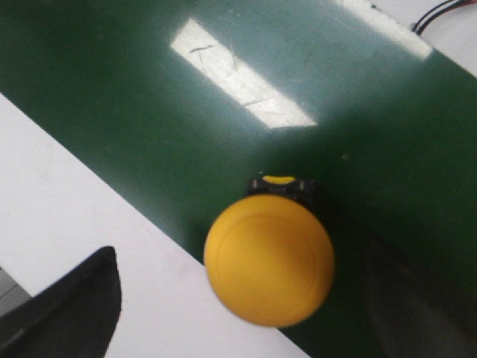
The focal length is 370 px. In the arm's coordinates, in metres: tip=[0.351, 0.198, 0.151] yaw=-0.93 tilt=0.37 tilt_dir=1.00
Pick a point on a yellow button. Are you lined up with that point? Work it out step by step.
Yellow button: pixel (269, 259)
Where the gripper would land: (245, 271)
Gap right in the image ~ 0.008 m
Gap up in the image ~ 0.006 m
Image right, in the arm's axes = (cos(yaw), sin(yaw)) = (cos(-0.93), sin(-0.93)) = (0.598, -0.802)
Image up, in the arm's axes = (-sin(yaw), cos(yaw)) = (0.802, 0.598)
Move = gap right * image right + gap up * image up = 0.008 * (0.598, -0.802) + 0.006 * (0.802, 0.598) = (0.010, -0.003) m
Target = tip + move = (0.351, 0.198) + (0.010, -0.003) = (0.361, 0.195) m
Length of the move = sqrt(0.010**2 + (-0.003)**2) = 0.010 m
Lined up (within 0.02 m)? 0.010 < 0.02, so yes
